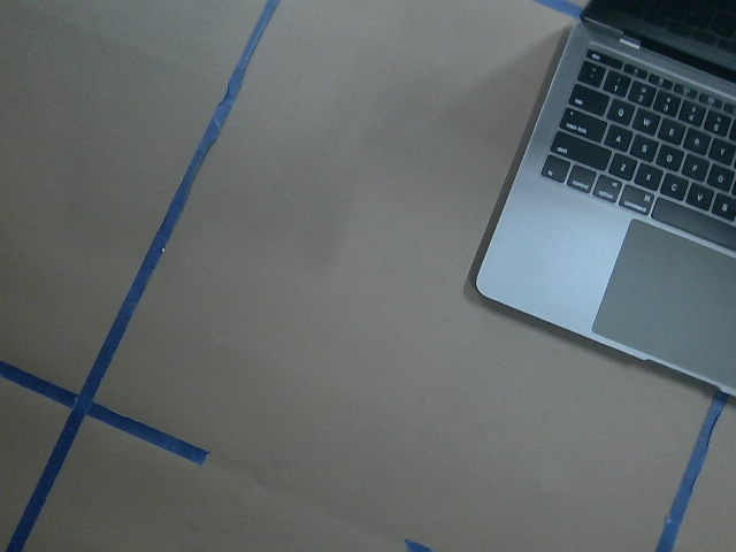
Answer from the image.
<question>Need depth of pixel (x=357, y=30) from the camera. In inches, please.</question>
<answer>14.9 inches</answer>
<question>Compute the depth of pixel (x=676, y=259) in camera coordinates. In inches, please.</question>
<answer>14.4 inches</answer>
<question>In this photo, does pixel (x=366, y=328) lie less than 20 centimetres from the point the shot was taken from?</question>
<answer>no</answer>
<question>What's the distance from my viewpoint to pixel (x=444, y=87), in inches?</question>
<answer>14.8 inches</answer>
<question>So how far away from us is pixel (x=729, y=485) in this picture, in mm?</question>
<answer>355 millimetres</answer>
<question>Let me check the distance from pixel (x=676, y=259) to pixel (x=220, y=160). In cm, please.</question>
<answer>32.1 centimetres</answer>
